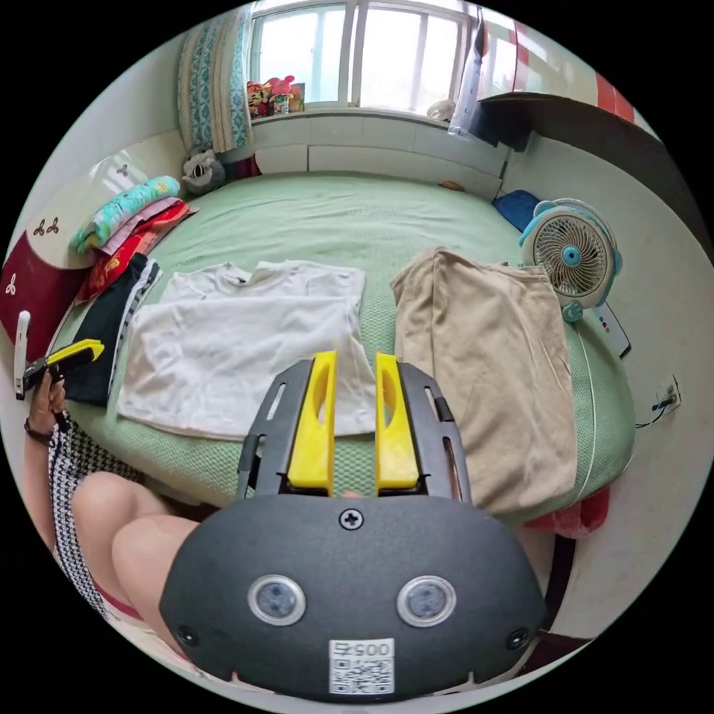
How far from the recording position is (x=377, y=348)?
321mm

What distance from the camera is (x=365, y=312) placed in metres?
0.359

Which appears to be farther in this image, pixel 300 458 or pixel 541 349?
pixel 541 349

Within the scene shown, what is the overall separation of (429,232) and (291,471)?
72.0 centimetres

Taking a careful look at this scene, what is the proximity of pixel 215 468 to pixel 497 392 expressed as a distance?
0.367 metres

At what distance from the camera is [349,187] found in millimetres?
836

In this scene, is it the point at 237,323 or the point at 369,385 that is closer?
the point at 369,385

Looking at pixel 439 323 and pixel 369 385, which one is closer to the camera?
pixel 439 323

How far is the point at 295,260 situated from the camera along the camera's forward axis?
42.9 cm

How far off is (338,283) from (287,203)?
626mm

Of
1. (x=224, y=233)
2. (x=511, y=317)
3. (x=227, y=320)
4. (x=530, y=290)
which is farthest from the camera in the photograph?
(x=224, y=233)

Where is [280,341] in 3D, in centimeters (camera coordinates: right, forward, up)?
(-12.9, 32.5, 3.4)

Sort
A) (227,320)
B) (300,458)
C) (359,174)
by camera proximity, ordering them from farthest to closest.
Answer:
(359,174)
(227,320)
(300,458)

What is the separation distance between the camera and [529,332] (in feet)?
0.809

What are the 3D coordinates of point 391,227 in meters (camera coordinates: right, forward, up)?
(0.097, 0.558, 0.412)

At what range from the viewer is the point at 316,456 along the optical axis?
0.217 ft

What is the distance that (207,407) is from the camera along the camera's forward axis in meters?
0.261

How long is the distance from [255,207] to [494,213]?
1.228 meters

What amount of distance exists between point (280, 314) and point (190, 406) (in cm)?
21.8

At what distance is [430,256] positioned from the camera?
0.284m

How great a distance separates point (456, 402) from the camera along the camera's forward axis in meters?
0.193

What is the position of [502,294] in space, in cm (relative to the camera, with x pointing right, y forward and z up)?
(19.7, 24.1, 9.4)

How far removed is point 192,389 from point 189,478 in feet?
0.467
